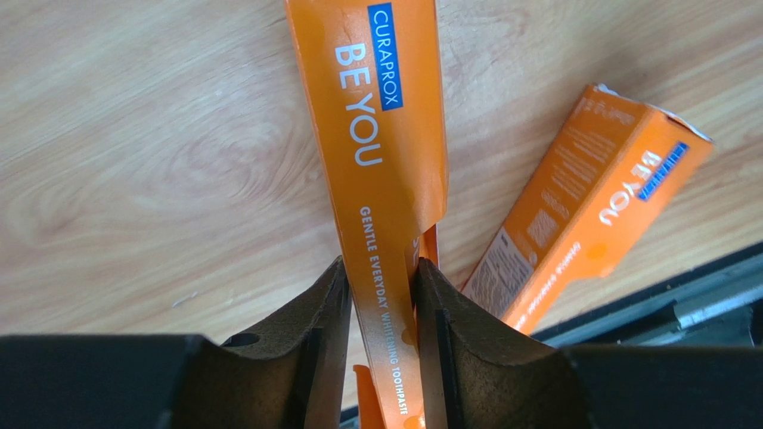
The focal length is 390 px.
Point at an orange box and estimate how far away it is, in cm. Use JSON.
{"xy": [626, 154], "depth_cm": 12.8}
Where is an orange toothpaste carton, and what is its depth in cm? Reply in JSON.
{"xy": [366, 46], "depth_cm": 8.3}
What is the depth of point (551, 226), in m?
0.148
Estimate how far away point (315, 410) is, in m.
0.064
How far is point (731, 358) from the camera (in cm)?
3.3
